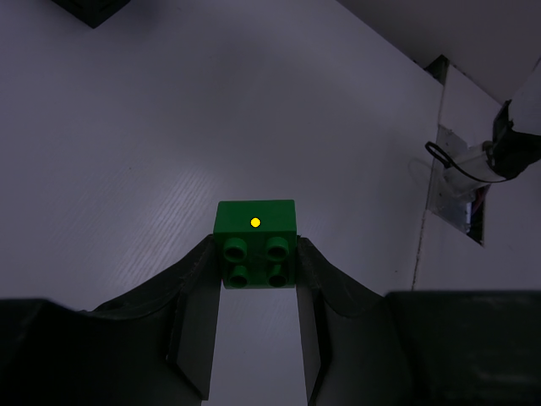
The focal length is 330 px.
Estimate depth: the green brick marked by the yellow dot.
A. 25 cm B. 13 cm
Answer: B.
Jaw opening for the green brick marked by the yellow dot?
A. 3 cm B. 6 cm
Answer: A.
